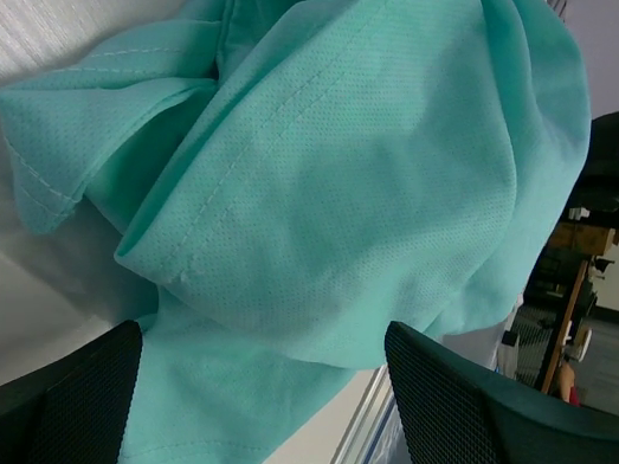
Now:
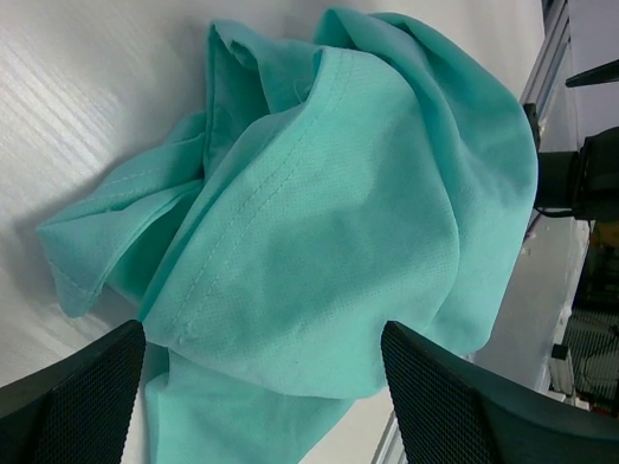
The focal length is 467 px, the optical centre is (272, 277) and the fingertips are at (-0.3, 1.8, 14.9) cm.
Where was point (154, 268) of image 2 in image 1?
[153, 177]
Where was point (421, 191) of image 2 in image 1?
[481, 127]
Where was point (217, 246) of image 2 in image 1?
[238, 159]
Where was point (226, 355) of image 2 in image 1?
[236, 302]
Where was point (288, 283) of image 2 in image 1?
[319, 219]
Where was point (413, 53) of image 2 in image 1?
out of view
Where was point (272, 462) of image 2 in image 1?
[259, 436]
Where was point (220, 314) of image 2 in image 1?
[234, 248]
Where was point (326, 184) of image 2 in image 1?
[376, 99]
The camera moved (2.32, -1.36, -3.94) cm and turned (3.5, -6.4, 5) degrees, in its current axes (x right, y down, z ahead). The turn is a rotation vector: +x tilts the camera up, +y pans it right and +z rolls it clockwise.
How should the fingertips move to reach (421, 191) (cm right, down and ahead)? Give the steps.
Same point in image 1: (481, 127)
Lens distortion: small
Without the rotation = (481, 127) rotated by (-3.5, 6.4, -5) degrees = (529, 130)
Disparity in x = 529 - 421 = 108 px
Pixels from centre = 529 - 272 = 257 px
Depth = (focal length * move right - pixels from centre * move ahead) / disparity = (467 * 2.32 - 257 * (-3.94)) / 108 = (1083.44 - (-1012.58)) / 108 = 2096.02 / 108 = 19.4 cm
Right of the camera = (x - centre x) * depth / focal length = (421 - 272) * 19.4 / 467 = 6.2 cm
Down from the camera = (y - centre y) * depth / focal length = (191 - 277) * 19.4 / 467 = -3.6 cm
From the fingertips = (right, down, depth) - fingertips = (6.2, -3.6, 19.4) - (-0.3, 1.8, 14.9) = (6.5, -5.4, 4.5) cm
Is that point where the fingertips would close? no
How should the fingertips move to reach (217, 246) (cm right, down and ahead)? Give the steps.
Same point in image 1: (238, 159)
Lens distortion: small
Without the rotation = (238, 159) rotated by (-3.5, 6.4, -5) degrees = (282, 190)
Disparity in x = 282 - 217 = 65 px
Pixels from centre = 282 - 272 = 10 px
Depth = (focal length * move right - pixels from centre * move ahead) / disparity = (467 * 2.32 - 10 * (-3.94)) / 65 = (1083.44 - (-39.4)) / 65 = 1122.84 / 65 = 17.3 cm
Right of the camera = (x - centre x) * depth / focal length = (217 - 272) * 17.3 / 467 = -2.0 cm
Down from the camera = (y - centre y) * depth / focal length = (246 - 277) * 17.3 / 467 = -1.1 cm
From the fingertips = (right, down, depth) - fingertips = (-2.0, -1.1, 17.3) - (-0.3, 1.8, 14.9) = (-1.7, -2.9, 2.4) cm
Is that point where the fingertips would close? no
